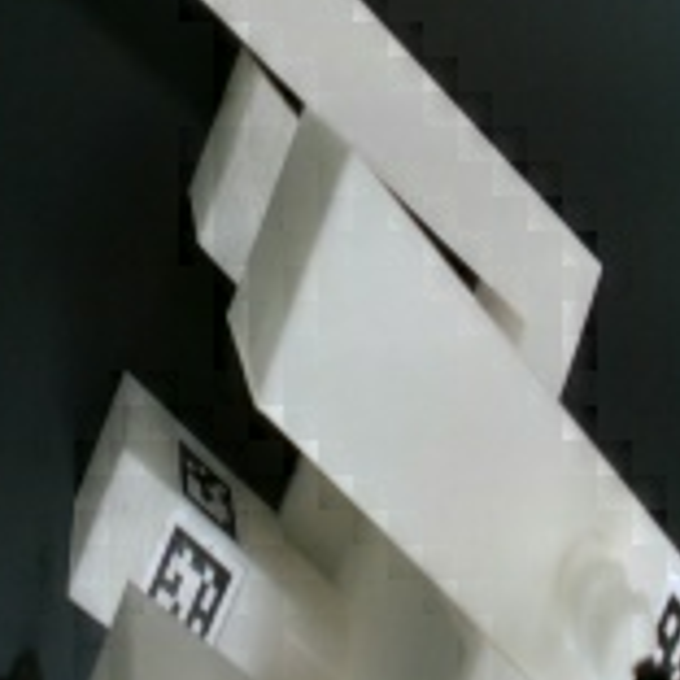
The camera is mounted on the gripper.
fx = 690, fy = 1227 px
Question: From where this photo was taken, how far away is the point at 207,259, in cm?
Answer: Approximately 21.4 cm.

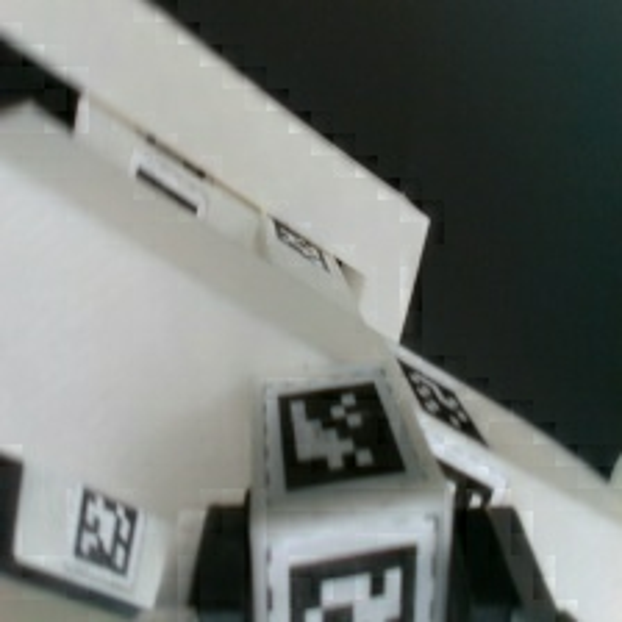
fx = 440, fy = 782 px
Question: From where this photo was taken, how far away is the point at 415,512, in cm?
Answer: Approximately 6.5 cm.

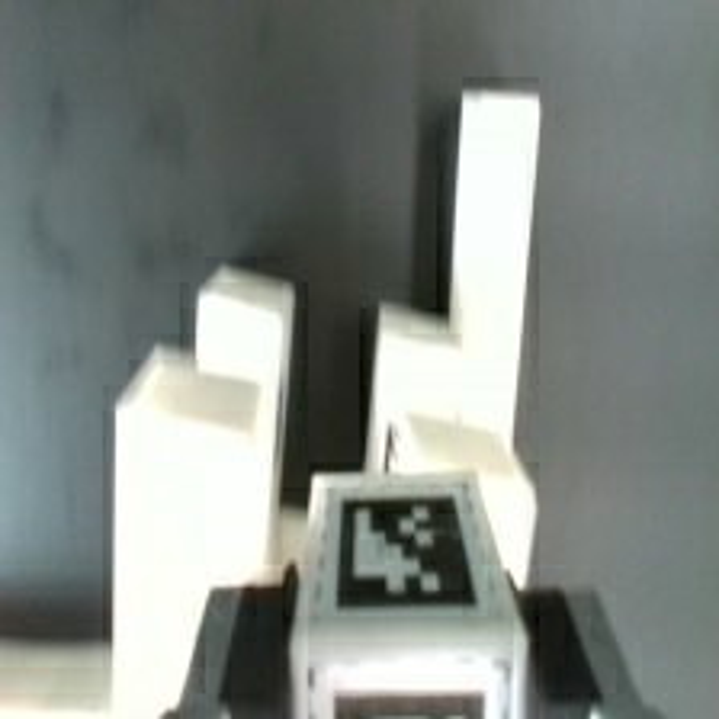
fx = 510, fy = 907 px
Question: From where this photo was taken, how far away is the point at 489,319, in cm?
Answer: Approximately 19.2 cm.

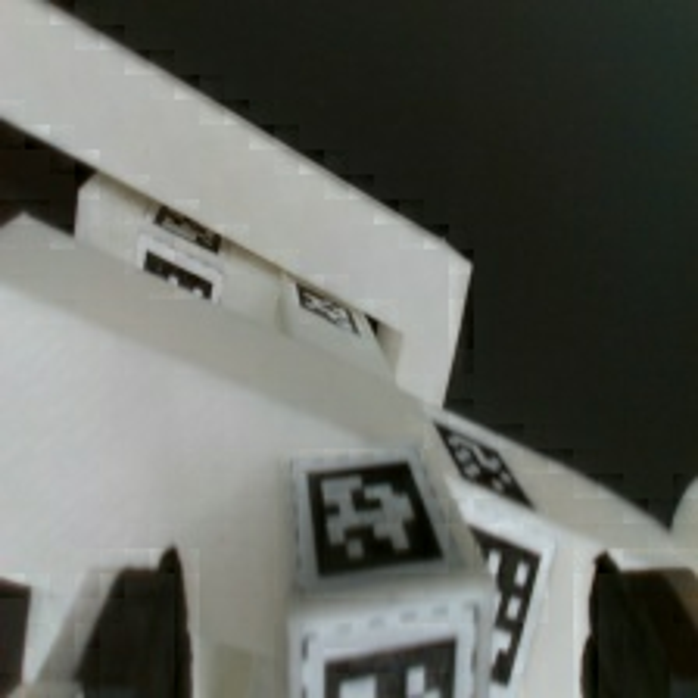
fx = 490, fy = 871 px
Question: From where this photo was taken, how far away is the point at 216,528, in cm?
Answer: Approximately 9.7 cm.

